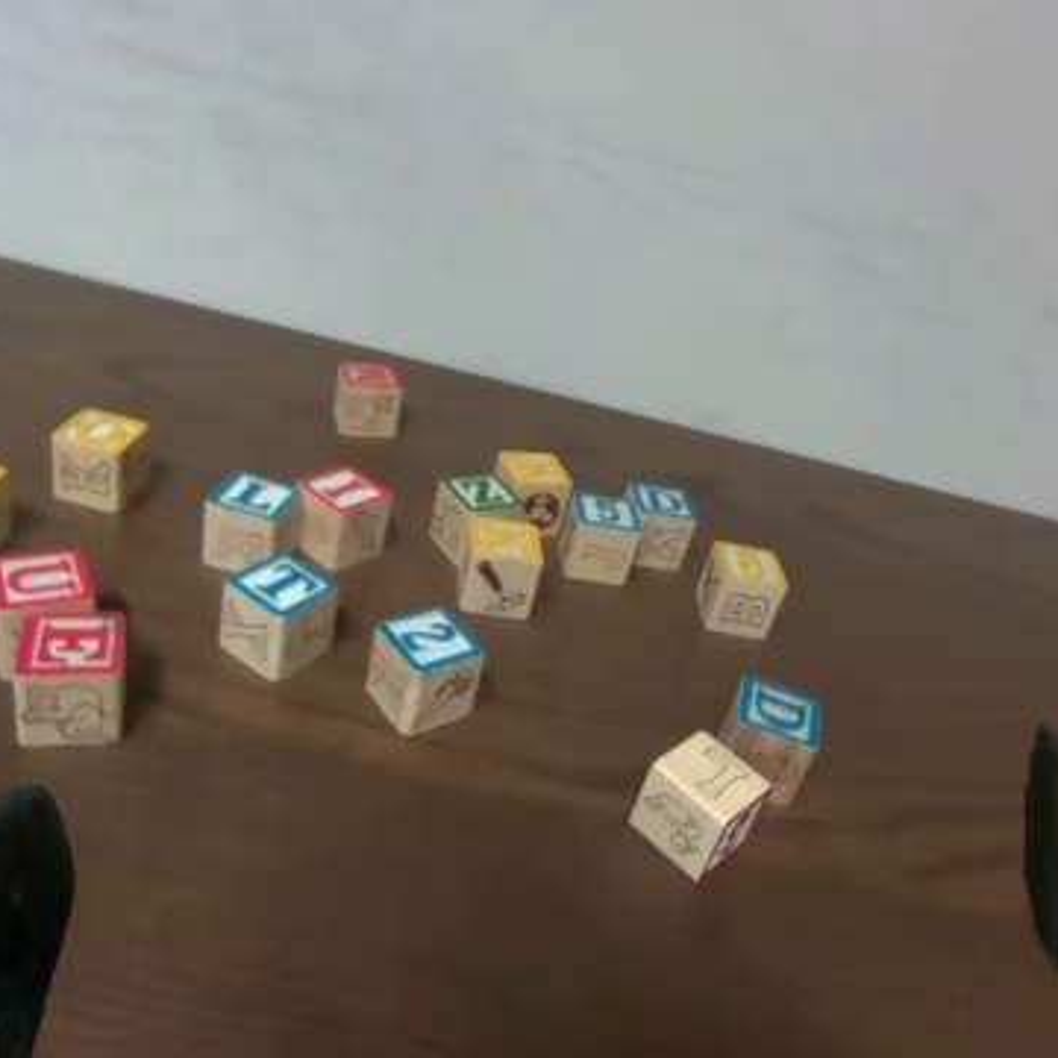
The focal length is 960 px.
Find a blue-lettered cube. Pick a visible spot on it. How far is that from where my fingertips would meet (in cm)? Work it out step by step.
Where the fingertips would meet: pixel (538, 875), depth ≈ 9.5 cm
Blue-lettered cube: pixel (277, 592), depth ≈ 33.8 cm
Forward = object depth - fingertip depth = 33.8 - 9.5 = 24.3 cm
Right of the fingertips ≈ -9.3 cm
Down from the fingertips ≈ -1.1 cm
Total distance = √(forward² + right² + down²) = √(24.3² + (-9.3)² + (-1.1)²) = 26.0 cm
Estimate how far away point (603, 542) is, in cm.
43.5
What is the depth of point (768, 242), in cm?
56.7
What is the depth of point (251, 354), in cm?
56.8
